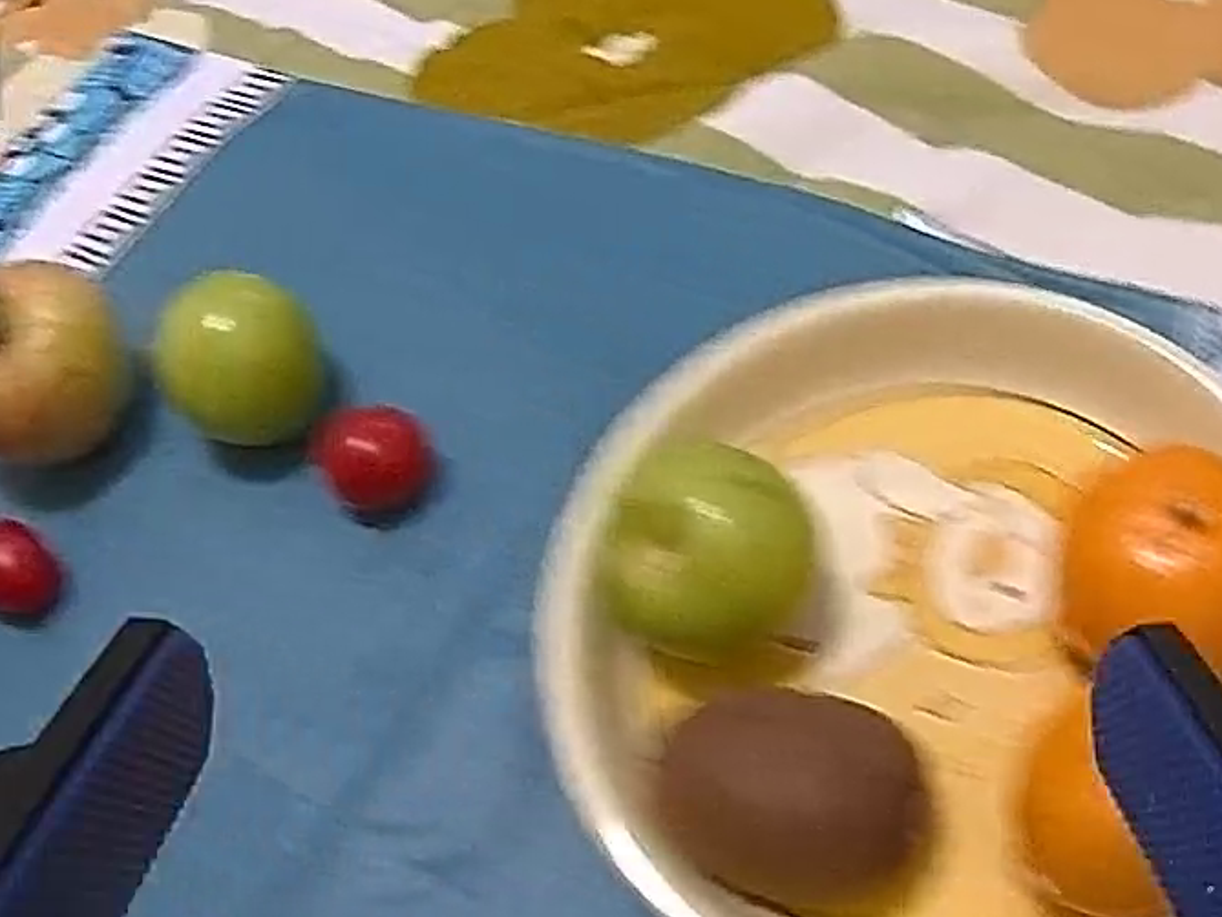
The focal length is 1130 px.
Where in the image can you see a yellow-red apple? (31, 358)
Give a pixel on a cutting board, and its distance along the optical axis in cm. I can't tell, because I don't see any cutting board.
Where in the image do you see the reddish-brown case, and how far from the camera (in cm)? The camera can't see the reddish-brown case from here.
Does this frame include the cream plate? yep
